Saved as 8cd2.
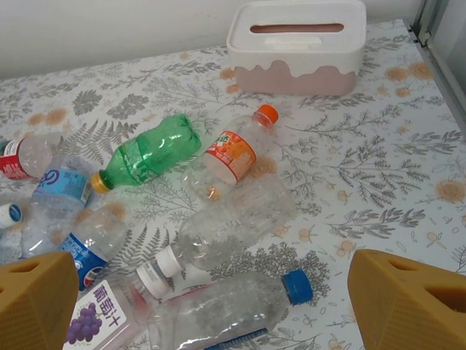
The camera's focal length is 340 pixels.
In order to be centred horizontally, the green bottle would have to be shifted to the right.
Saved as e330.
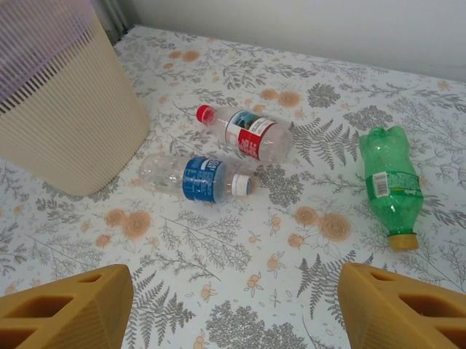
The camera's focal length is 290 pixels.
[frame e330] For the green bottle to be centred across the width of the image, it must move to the left.
